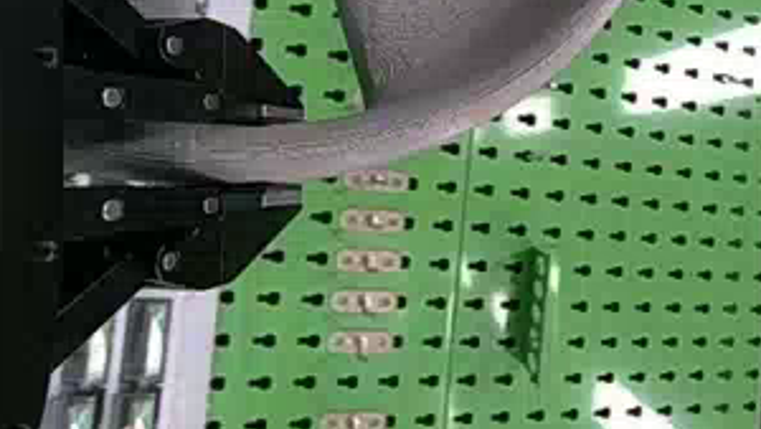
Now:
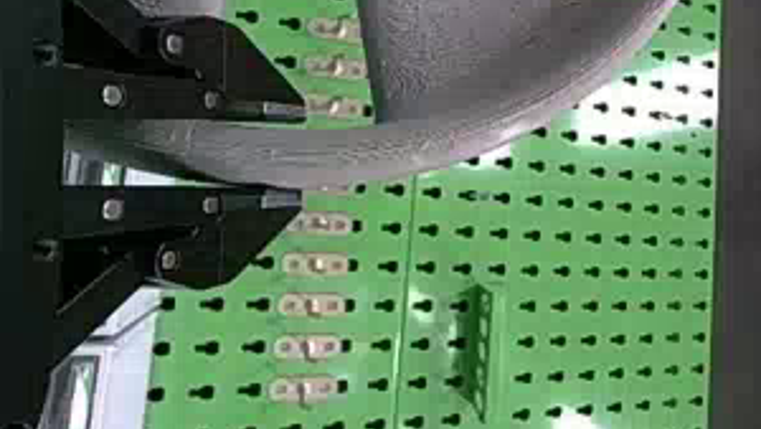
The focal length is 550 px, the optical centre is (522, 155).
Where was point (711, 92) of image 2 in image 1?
out of view
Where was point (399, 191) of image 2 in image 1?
[455, 150]
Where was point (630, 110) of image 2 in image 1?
[693, 72]
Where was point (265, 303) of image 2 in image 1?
[323, 257]
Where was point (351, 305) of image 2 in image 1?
[406, 262]
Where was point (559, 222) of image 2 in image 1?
[616, 186]
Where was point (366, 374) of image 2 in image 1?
[421, 331]
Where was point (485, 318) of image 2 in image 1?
[540, 280]
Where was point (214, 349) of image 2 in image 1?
[275, 299]
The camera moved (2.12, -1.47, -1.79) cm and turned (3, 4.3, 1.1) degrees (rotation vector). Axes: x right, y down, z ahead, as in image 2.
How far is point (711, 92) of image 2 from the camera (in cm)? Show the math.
Same point in image 1: out of view, so can't triangulate
Estimated depth ≈ 89.9 cm
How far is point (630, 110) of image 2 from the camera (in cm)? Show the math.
Same point in image 1: (693, 72)
Lens distortion: small
With the camera's turn undone = (693, 72) rotated by (-3, -4.3, -1.1) degrees = (646, 100)
Shift in x = 646 − 630 = 16 px
Pixels from centre = 646 − 522 = 124 px
Depth = (focal length × move right − pixels from centre × move ahead) / shift = (550 × 2.12 − 124 × (-1.79)) / 16 = (1166 − (-221.96)) / 16 = 1387.96 / 16 = 86.7 cm
